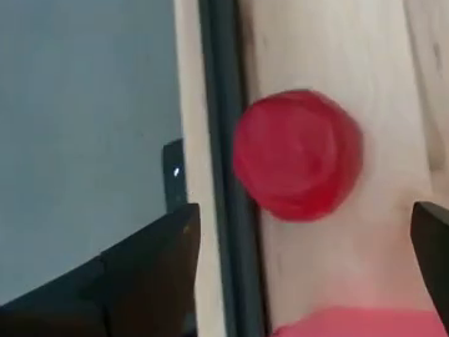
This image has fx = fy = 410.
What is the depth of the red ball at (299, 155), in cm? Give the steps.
True span ≈ 6.1 cm
Endpoints: (251, 107), (343, 199)
Span in pixels = sqrt((343 - 251)^2 + (199 - 107)^2) = 130 px
Depth = focal length * true span / span in pixels = 410 * 6.1 / 130 = 19.2 cm
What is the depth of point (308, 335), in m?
0.17
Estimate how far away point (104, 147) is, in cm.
127.7
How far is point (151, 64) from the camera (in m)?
1.25
